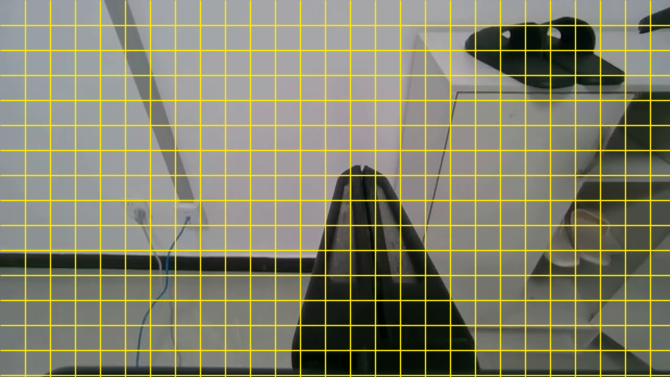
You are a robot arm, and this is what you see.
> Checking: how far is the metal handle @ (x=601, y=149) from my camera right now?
The metal handle @ (x=601, y=149) lies at roughly 43.3 cm from the camera.
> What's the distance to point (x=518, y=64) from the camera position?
Measured from the camera, point (x=518, y=64) is 40.6 cm away.
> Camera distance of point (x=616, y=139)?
Point (x=616, y=139) sits 63.7 cm from the camera.
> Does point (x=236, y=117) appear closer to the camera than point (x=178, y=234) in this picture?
yes
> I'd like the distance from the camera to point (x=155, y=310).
The distance between the camera and point (x=155, y=310) comes out to 88.0 cm.
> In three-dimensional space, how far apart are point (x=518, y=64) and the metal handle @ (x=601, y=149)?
Going straight from point (x=518, y=64) to the metal handle @ (x=601, y=149) covers 16.0 cm.
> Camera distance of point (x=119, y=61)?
Point (x=119, y=61) appears at a camera distance of 60.1 cm.
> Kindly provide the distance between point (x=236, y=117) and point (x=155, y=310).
From point (x=236, y=117) to point (x=155, y=310) it is 56.7 cm.
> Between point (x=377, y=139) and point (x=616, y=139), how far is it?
The 3D distance between point (x=616, y=139) and point (x=377, y=139) comes to 45.3 cm.
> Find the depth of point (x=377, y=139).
The distance from the camera to point (x=377, y=139) is 70.3 cm.
